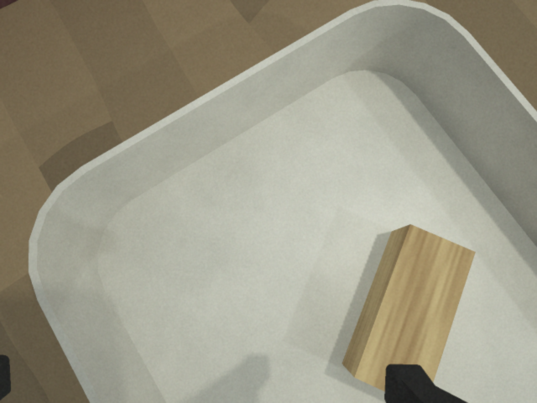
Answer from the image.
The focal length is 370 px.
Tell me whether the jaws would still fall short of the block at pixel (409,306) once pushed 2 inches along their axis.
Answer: Yes
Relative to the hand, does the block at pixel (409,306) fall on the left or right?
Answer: Right
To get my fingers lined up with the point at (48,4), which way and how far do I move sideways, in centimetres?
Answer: Left 11.1 centimetres
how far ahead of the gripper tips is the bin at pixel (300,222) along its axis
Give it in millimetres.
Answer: 99 millimetres
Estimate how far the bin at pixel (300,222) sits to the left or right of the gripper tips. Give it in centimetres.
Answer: Right 3.2 centimetres
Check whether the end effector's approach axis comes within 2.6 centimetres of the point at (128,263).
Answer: No
